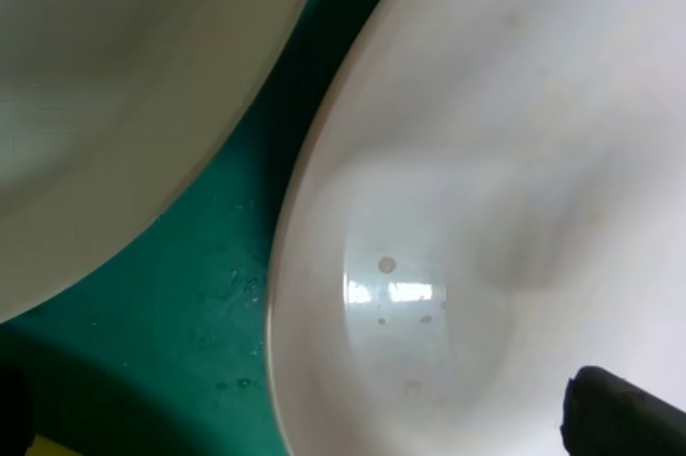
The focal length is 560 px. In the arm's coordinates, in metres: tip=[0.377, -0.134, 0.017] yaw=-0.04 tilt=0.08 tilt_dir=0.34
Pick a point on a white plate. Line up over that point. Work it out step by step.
White plate: pixel (562, 205)
Going straight down, the gripper lands at: (289, 345)
Error right in the image ≈ 0.053 m
Error up in the image ≈ 0.025 m
Image right, in the arm's axes = (cos(yaw), sin(yaw)) = (cos(-0.04), sin(-0.04)) = (0.999, -0.040)
Image up, in the arm's axes = (-sin(yaw), cos(yaw)) = (0.040, 0.999)
Move = error right × image right + error up × image up = 0.053 × (0.999, -0.040) + 0.025 × (0.040, 0.999) = (0.054, 0.023) m
Goal = tip + move = (0.377, -0.134) + (0.054, 0.023) = (0.431, -0.111) m
Length of the move = √(0.054² + 0.023²) = 0.059 m
Lined up before the move (within 0.02 m)? 0.059 ≥ 0.02, so no
